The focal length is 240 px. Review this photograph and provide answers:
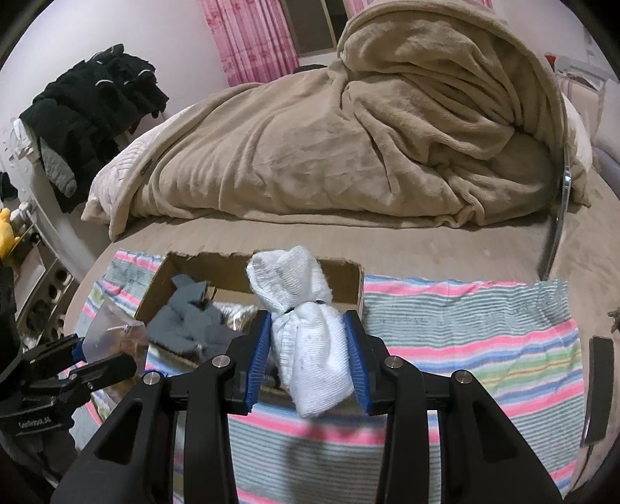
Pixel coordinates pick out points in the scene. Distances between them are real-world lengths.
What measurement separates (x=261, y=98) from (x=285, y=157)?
0.272 meters

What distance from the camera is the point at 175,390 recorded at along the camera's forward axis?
0.204 feet

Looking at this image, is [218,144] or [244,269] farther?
[218,144]

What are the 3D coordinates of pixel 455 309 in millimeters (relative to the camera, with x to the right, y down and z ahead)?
(167, 62, 225)

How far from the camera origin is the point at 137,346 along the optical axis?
0.412 feet

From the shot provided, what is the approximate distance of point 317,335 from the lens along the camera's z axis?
98mm

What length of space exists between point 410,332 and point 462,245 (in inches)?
7.34

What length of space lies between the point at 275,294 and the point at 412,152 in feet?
1.006

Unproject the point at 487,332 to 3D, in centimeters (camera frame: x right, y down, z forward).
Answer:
(19.1, 8.3, 18.8)

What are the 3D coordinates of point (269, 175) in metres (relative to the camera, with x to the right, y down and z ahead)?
(-0.064, -0.134, 0.389)

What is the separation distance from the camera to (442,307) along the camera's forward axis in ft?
0.760

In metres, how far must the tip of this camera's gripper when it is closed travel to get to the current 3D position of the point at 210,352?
0.137

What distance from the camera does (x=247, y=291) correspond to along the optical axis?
0.959ft

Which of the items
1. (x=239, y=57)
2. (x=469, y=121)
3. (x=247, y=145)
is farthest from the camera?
(x=239, y=57)

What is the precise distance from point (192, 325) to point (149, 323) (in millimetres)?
71

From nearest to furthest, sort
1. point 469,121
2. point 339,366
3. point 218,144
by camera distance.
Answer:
point 339,366, point 469,121, point 218,144

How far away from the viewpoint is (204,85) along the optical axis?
6.505 feet

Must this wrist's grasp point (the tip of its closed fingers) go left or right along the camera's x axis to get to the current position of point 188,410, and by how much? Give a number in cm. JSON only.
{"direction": "left", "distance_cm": 3.4}

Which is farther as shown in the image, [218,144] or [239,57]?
[239,57]

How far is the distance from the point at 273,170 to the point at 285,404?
344 mm

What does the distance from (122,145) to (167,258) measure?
1585 mm

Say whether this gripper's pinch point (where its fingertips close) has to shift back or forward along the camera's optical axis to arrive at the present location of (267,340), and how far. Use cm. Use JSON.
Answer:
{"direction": "back", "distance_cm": 2.8}

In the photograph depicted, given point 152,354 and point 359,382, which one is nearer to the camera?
point 359,382

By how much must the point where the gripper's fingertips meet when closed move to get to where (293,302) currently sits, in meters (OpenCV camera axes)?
(-0.007, -0.013, -0.015)

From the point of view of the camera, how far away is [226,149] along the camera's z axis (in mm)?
412

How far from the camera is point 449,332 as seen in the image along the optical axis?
0.681 feet

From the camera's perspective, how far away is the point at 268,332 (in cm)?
10.6
